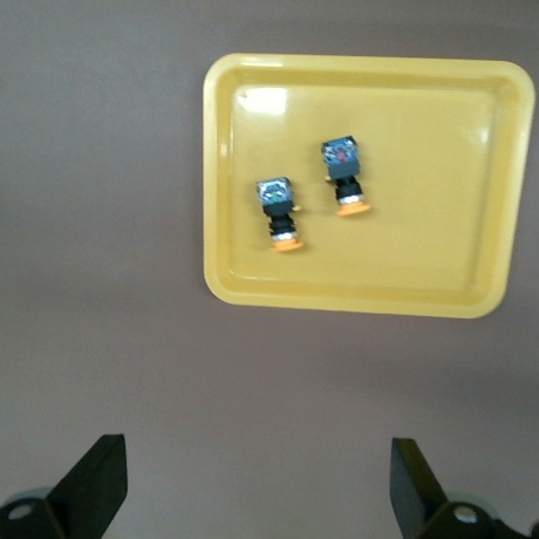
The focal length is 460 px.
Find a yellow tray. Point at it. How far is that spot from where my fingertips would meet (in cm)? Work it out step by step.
Where the fingertips would meet: at (262, 448), depth ≈ 16.4 cm
Yellow tray: at (438, 128), depth ≈ 48.2 cm
Forward = object depth − fingertip depth = 48.2 − 16.4 = 31.8 cm
Right of the fingertips ≈ 16.7 cm
Down from the fingertips ≈ -22.5 cm
Distance = √(forward² + right² + down²) = √(31.8² + 16.7² + (-22.5)²) = 42.4 cm
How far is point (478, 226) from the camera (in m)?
0.503
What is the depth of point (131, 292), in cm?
55.5
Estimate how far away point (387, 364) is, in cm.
55.0
